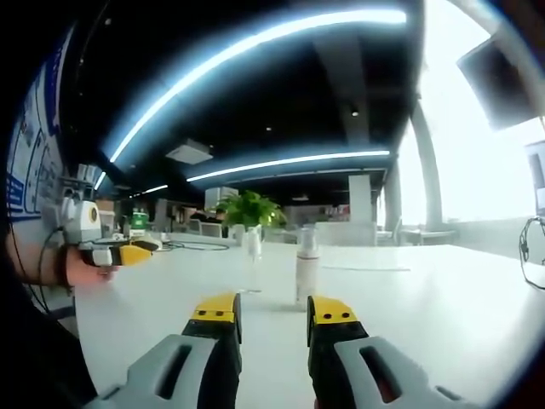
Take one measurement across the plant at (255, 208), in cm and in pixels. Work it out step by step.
True size ≈ 30.2 cm
Endpoints: (225, 211), (278, 206)
Apparent size = √((278 − 225)² + (211 − 206)²) = 53 px
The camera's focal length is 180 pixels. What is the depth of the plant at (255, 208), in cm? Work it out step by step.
Depth = focal length × true size ÷ apparent size = 180 × 30.2 ÷ 53 = 102.6 cm
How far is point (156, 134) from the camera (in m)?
2.865
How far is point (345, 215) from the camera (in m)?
5.232
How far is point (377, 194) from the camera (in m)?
5.162
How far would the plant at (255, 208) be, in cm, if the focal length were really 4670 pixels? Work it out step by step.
Depth = focal length × true size ÷ apparent size = 4670 × 30.2 ÷ 53 = 2661.0 cm
